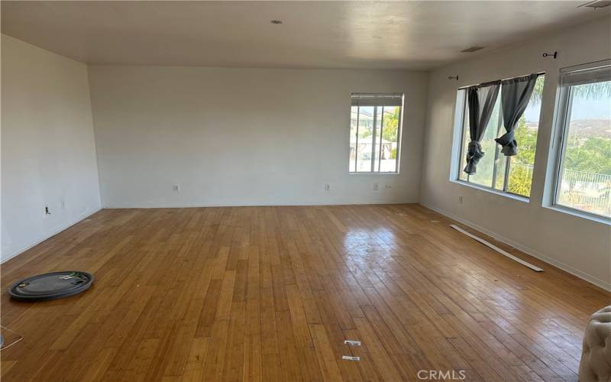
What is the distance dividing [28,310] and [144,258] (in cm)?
121

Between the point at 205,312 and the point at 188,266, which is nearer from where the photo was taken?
the point at 205,312

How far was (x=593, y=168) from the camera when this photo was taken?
3424 millimetres

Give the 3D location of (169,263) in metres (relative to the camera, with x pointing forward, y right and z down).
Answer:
(3.77, -1.50, 0.80)

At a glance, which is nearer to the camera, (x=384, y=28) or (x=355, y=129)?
(x=384, y=28)

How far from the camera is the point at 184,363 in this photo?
2.19 metres

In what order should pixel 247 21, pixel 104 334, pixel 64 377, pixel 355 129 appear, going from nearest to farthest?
1. pixel 64 377
2. pixel 104 334
3. pixel 247 21
4. pixel 355 129

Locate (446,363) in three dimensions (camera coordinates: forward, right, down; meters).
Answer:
(2.20, 0.91, 1.11)

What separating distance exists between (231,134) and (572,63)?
4989 millimetres

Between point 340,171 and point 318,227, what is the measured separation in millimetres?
1835

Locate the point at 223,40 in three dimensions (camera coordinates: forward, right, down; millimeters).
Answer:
(4090, -982, -1796)

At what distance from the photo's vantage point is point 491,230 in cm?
479

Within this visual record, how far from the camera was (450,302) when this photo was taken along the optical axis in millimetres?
2971

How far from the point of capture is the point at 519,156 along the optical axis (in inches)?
173

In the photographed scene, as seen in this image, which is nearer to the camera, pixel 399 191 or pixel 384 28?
pixel 384 28

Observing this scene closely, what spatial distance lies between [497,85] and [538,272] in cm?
256

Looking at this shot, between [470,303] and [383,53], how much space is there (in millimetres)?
3489

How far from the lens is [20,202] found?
4.04m

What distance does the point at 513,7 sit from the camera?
290 cm

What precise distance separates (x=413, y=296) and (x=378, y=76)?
4.62 m

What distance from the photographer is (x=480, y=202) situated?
504 centimetres

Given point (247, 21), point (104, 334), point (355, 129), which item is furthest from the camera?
point (355, 129)

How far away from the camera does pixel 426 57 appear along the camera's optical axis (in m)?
5.17
